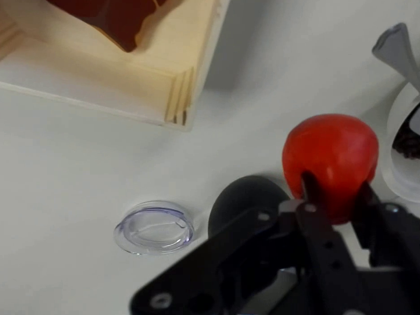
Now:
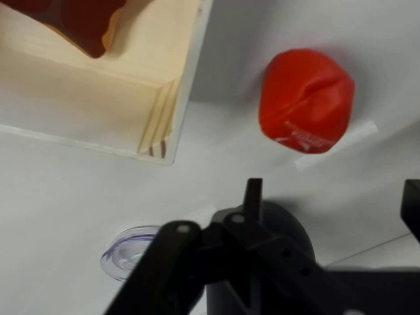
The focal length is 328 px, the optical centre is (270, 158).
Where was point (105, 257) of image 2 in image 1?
[117, 229]
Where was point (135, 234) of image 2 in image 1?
[146, 207]
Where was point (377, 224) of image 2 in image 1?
hidden
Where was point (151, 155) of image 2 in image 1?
[175, 122]
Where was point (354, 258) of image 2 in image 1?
hidden
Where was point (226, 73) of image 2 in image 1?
[227, 65]
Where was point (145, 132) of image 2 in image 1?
[168, 107]
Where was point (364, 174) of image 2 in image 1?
hidden
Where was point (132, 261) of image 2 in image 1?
[139, 234]
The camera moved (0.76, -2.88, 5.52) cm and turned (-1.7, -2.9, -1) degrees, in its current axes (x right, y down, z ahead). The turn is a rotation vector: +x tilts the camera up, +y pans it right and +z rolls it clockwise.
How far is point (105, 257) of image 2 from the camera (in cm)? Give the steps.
Match in image 1: (117, 229)
Lens distortion: small
Without the rotation = (117, 229) rotated by (1.7, 2.9, 1) degrees = (136, 215)
Disparity in y = 215 - 257 = -42 px
Pixels from centre = 215 - 158 = 57 px
Depth = (focal length * move down - pixels from centre * move ahead) / disparity = (328 * (-2.88) - 57 * 5.52) / (-42) = (-944.64 - 314.64) / (-42) = -1259.28 / (-42) = 30.0 cm
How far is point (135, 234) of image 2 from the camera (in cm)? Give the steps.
Match in image 1: (146, 207)
Lens distortion: small
Without the rotation = (146, 207) rotated by (1.7, 2.9, 1) degrees = (164, 194)
Disparity in y = 194 - 234 = -40 px
Pixels from centre = 194 - 158 = 36 px
Depth = (focal length * move down - pixels from centre * move ahead) / disparity = (328 * (-2.88) - 36 * 5.52) / (-40) = (-944.64 - 198.72) / (-40) = -1143.36 / (-40) = 28.6 cm
